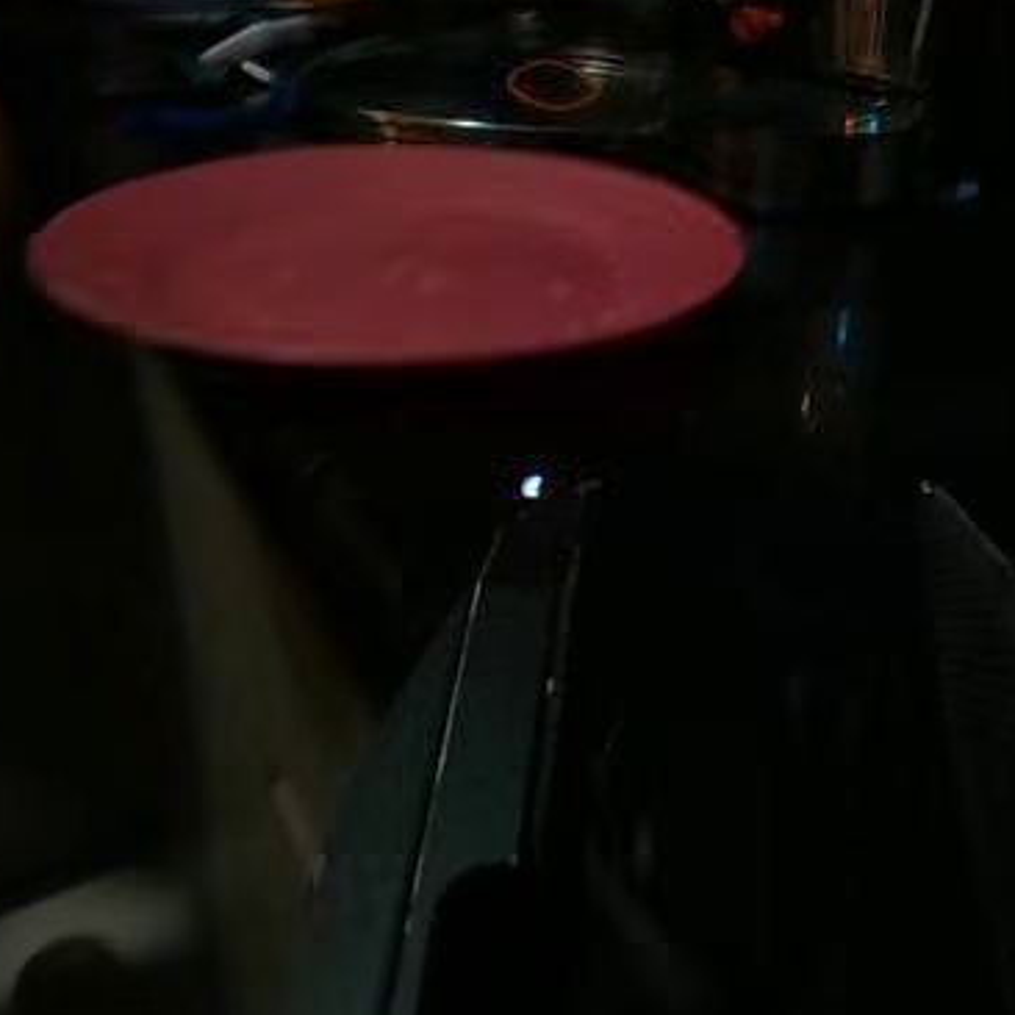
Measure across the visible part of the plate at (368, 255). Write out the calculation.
Real span ≈ 20.2 cm
Opposite edges: (29, 255), (741, 255)
Span in the image = 741 - 29 = 712 px
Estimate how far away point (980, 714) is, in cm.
8.6
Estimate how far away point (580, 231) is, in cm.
40.9
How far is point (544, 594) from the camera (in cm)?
8.7
